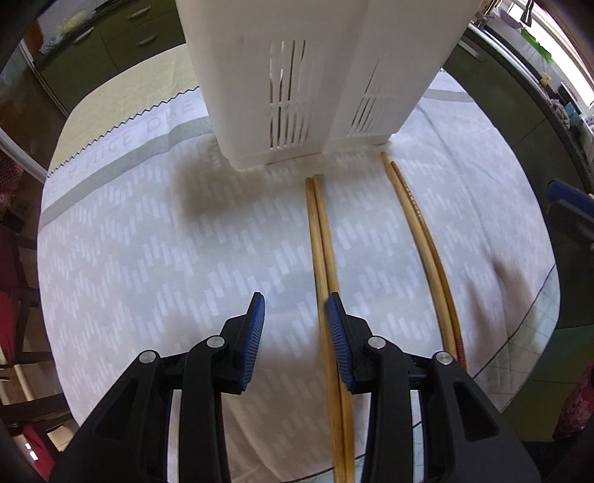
Point column 112, row 305 is at a depth of 4.8 in.
Point column 306, row 434 sits 4.4 in from the camera.
The estimated distance from point column 418, row 363 to point column 428, row 257 is 3.9 in.
Point column 306, row 434 and point column 133, row 266 are 6.4 in apart.
The actual distance between point column 300, row 351 and point column 174, row 375 is close to 3.1 in.
Looking at point column 418, row 363 and point column 428, row 257, what sits nearer the lens is point column 418, row 363.
The depth of point column 133, row 266 is 5.1 in.
